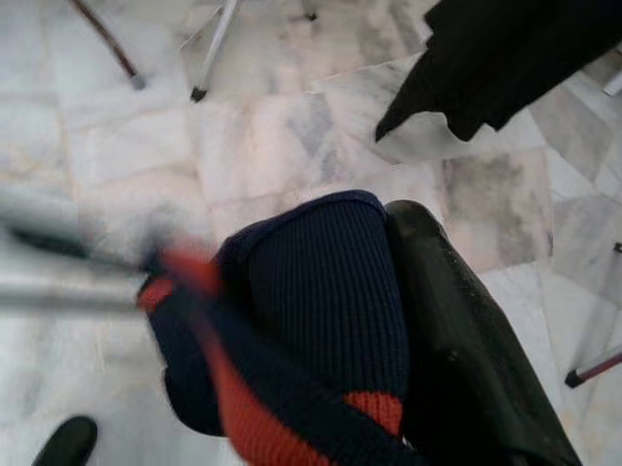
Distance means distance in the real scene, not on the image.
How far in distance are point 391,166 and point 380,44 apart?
38.6 cm

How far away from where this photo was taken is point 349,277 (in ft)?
0.21

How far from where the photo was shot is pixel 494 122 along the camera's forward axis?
84.6cm

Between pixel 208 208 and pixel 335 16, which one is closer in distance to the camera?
pixel 208 208

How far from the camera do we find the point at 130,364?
2.218 ft

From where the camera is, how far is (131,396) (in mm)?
659

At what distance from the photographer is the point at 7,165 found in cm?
75.9

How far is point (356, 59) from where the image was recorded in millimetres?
1032

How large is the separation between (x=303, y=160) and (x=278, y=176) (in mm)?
72

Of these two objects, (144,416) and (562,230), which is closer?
(144,416)

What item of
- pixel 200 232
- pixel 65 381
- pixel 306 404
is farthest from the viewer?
pixel 200 232

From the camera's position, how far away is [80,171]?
0.78 meters

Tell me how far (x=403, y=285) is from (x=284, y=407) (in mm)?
28

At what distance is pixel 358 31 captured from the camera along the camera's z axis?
1.07m

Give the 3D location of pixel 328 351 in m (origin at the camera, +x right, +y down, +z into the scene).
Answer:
(0.003, 0.019, 0.061)

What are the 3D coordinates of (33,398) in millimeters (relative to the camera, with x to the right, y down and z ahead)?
(-448, 271, 633)

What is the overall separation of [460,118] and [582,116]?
1.867 ft

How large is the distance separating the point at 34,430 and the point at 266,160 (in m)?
0.63

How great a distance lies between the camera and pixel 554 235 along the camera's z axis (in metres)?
0.96

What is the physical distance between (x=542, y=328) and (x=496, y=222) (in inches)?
10.03

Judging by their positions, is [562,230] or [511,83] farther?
[562,230]

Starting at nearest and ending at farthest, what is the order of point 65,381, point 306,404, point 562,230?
point 306,404
point 65,381
point 562,230

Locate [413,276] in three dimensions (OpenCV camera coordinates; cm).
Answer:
(1.7, 0.8, 6.7)
